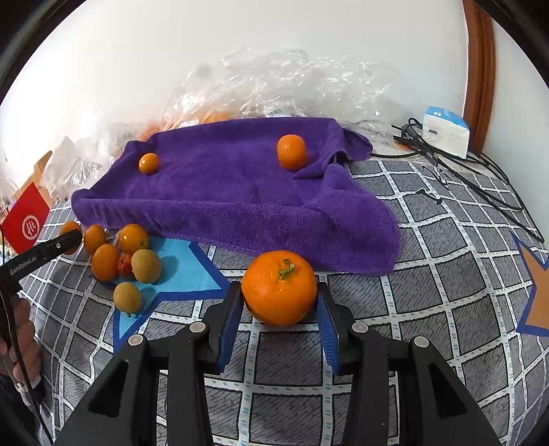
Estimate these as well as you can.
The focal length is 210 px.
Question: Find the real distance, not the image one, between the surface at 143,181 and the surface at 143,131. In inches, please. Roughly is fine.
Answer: Approx. 7 inches

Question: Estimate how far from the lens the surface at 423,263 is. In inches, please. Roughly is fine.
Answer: Approx. 5 inches

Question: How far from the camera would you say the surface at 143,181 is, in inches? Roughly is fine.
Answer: Approx. 10 inches

